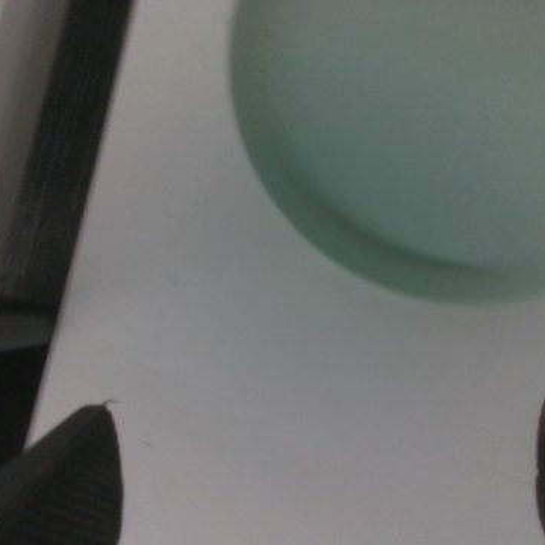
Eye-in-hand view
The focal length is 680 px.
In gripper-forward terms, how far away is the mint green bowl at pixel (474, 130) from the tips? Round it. 0.18 meters forward.
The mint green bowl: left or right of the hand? right
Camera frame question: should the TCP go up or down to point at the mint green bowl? In the picture, up.
